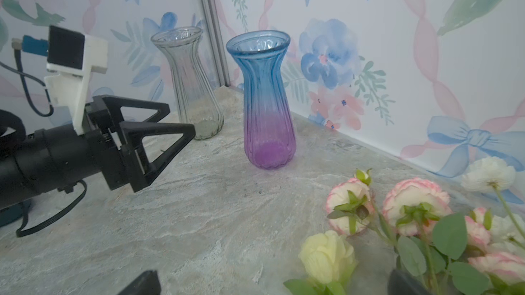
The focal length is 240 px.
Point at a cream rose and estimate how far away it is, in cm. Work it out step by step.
Location: (324, 255)
Endpoints: (303, 266), (354, 252)
Size in pixels = √((354 − 303)² + (266 − 252)²) = 53 px
True size ≈ 6.6 cm
Distance from the camera = focal length × true size ÷ size in pixels = 240 × 6.6 ÷ 53 = 29.9 cm
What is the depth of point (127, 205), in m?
0.44
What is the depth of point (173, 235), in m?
0.39
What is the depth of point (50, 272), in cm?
35.6
